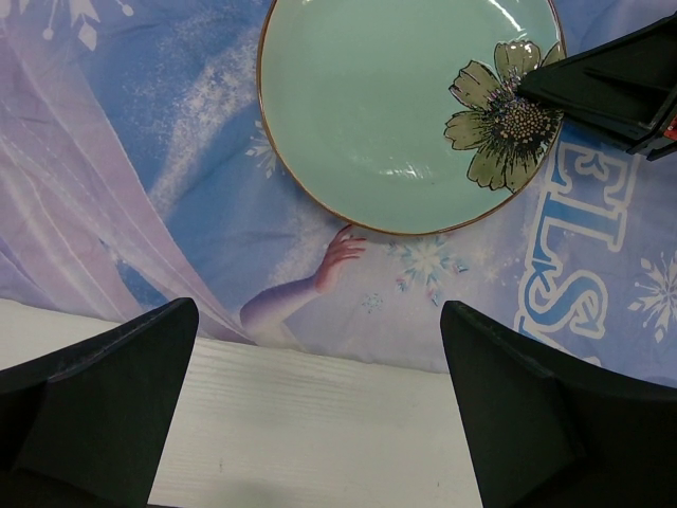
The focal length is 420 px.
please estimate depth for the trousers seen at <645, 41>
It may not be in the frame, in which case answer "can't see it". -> can't see it
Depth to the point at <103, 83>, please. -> 27.4 cm
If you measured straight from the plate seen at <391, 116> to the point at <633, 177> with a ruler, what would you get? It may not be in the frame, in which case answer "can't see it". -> 20.2 cm
